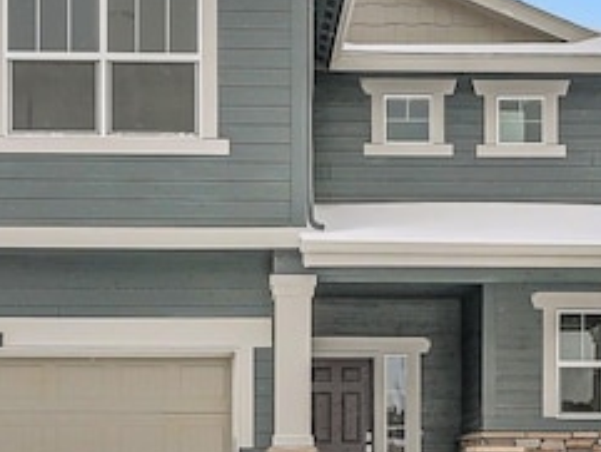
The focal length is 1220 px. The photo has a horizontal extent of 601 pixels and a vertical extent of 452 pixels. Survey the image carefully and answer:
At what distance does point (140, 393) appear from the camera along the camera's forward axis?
10848mm

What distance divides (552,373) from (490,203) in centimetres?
206

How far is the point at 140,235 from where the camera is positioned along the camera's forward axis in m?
10.5

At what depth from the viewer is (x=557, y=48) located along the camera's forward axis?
13217mm

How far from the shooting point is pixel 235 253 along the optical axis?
35.5ft

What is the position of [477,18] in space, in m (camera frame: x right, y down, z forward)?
(2.08, -2.43, 14.63)

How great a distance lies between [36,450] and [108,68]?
3436mm

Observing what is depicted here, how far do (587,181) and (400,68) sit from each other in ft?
7.72

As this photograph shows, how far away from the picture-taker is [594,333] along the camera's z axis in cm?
1211

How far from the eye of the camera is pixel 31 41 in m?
10.7

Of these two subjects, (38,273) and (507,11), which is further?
(507,11)

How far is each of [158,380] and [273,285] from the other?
1.37 meters

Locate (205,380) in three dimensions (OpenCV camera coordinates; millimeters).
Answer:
(-855, 1394, 10893)

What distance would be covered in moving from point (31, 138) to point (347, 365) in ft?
14.4

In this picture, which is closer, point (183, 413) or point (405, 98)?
point (183, 413)

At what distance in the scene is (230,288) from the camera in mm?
10830

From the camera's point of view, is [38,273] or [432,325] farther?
[432,325]

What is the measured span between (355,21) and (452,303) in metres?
3.69

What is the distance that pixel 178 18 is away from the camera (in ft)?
35.4

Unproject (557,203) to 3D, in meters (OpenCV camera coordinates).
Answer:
(2.75, -0.23, 13.16)

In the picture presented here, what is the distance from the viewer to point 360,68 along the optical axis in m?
12.9
